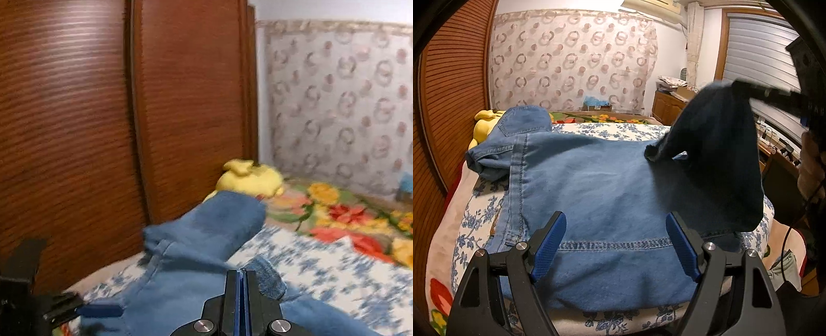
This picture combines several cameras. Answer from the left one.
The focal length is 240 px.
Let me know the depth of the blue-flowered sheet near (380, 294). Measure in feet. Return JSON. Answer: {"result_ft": 1.3}
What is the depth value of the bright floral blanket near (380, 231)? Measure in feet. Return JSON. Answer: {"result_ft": 3.4}
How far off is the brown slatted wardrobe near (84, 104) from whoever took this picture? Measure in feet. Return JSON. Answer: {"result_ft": 2.4}
